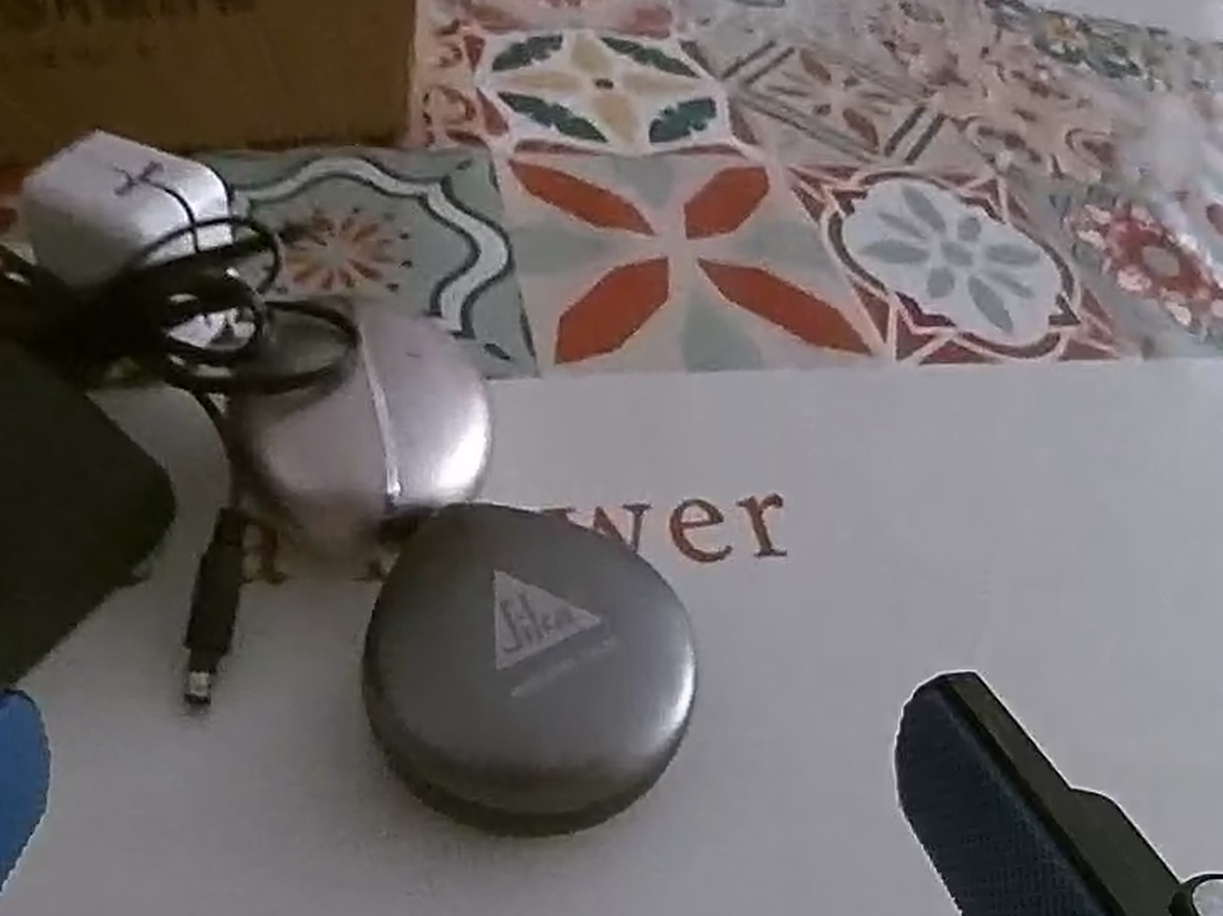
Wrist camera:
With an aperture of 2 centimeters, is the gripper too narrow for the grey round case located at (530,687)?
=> yes
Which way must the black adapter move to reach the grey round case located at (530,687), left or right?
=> right
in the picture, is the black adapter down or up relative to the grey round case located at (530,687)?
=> up
